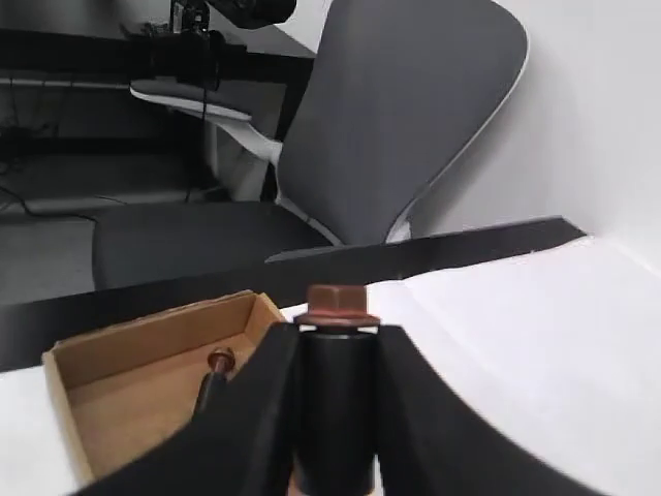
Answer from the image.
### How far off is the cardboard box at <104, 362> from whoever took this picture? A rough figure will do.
Approximately 14in.

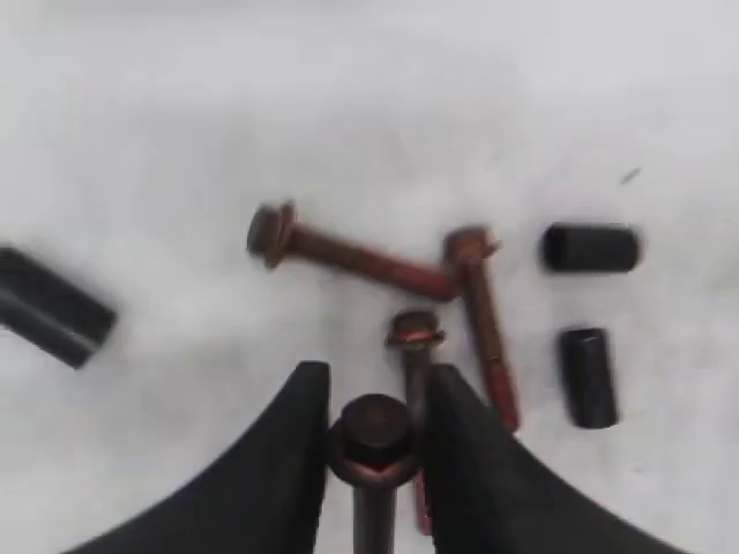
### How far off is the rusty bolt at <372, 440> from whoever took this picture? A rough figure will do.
Approximately 4in.

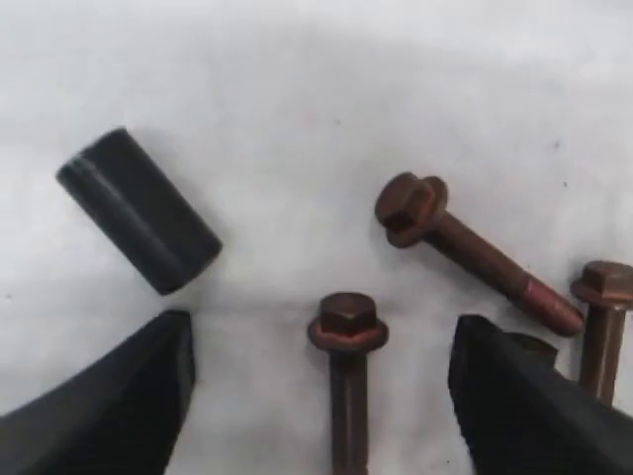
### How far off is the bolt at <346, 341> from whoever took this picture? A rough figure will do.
Approximately 5in.

